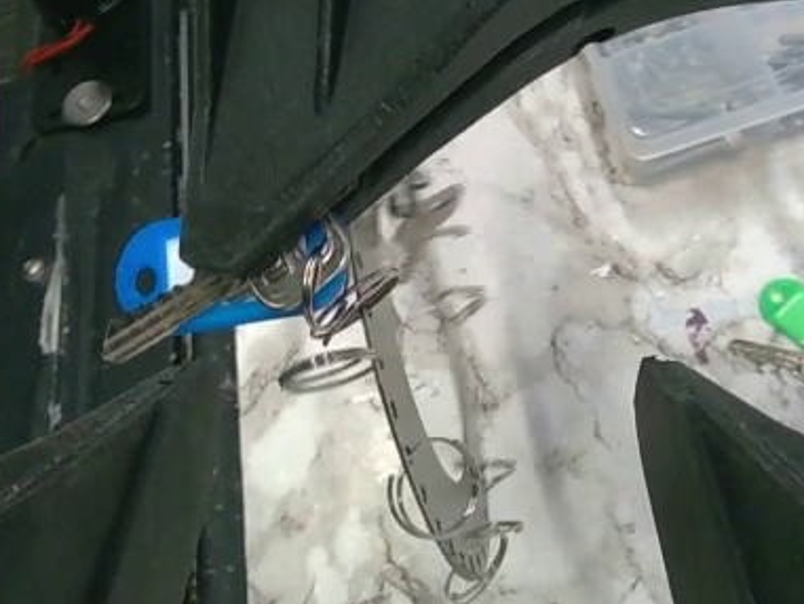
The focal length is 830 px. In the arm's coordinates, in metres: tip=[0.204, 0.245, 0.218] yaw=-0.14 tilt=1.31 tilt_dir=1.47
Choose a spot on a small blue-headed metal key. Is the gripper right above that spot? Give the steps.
Small blue-headed metal key: pixel (150, 267)
Going straight down, the gripper lands at: (531, 538)
Gap right in the picture ~ -0.051 m
Gap up in the picture ~ 0.022 m
Picture right, in the arm's axes = (cos(yaw), sin(yaw)) = (cos(-0.14), sin(-0.14)) = (0.990, -0.140)
Picture up, in the arm's axes = (-sin(yaw), cos(yaw)) = (0.140, 0.990)
Move = gap right * picture right + gap up * picture up = -0.051 * (0.990, -0.140) + 0.022 * (0.140, 0.990) = (-0.047, 0.029) m
Goal = tip + move = (0.204, 0.245) + (-0.047, 0.029) = (0.157, 0.274) m
Distance to move = sqrt((-0.047)**2 + 0.029**2) = 0.055 m
Lined up (within 0.02 m)? 0.055 >= 0.02, so no
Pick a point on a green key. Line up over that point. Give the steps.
Green key: pixel (794, 309)
Going straight down, the gripper lands at: (531, 538)
Gap right in the picture ~ 0.116 m
Gap up in the picture ~ 0.087 m
Picture right, in the arm's axes = (cos(yaw), sin(yaw)) = (cos(-0.14), sin(-0.14)) = (0.990, -0.140)
Picture up, in the arm's axes = (-sin(yaw), cos(yaw)) = (0.140, 0.990)
Move = gap right * picture right + gap up * picture up = 0.116 * (0.990, -0.140) + 0.087 * (0.140, 0.990) = (0.127, 0.070) m
Goal = tip + move = (0.204, 0.245) + (0.127, 0.070) = (0.331, 0.315) m
Distance to move = sqrt(0.127**2 + 0.070**2) = 0.145 m
Lined up to begin with (within 0.02 m)? 0.145 >= 0.02, so no
